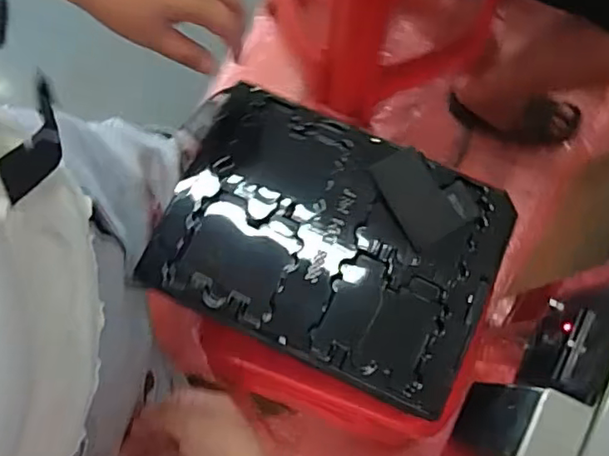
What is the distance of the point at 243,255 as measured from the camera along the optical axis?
0.538 meters

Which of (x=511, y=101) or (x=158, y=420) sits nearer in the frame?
(x=158, y=420)

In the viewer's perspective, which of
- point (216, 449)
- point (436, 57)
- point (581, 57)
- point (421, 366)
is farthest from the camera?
point (436, 57)

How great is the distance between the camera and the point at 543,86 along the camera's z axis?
1.027m

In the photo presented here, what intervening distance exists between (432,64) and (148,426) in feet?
2.911

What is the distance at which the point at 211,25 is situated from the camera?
1.398 feet

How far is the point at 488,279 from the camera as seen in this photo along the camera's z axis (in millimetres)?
530

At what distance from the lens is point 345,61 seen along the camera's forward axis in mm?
1086

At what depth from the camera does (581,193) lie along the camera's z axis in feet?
3.446

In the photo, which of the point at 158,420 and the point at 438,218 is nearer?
the point at 158,420

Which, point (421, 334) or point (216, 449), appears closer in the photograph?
point (216, 449)

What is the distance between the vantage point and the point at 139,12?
0.404 m

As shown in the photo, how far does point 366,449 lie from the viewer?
1083 millimetres

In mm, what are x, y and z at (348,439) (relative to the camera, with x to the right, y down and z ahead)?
(82, 398, 1097)

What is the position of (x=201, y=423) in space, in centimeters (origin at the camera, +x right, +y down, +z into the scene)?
(-7.4, 14.0, 41.8)

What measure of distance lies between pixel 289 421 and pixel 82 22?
82.0 centimetres

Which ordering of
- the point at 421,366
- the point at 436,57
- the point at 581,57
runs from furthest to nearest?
the point at 436,57 → the point at 581,57 → the point at 421,366

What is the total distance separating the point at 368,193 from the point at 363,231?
0.118ft

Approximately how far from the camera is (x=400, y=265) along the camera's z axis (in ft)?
1.748

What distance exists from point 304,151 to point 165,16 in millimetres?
193

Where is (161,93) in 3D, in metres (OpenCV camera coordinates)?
(-0.267, -0.252, 1.089)

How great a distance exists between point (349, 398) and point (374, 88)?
0.676 meters

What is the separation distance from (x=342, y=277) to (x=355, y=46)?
641 mm
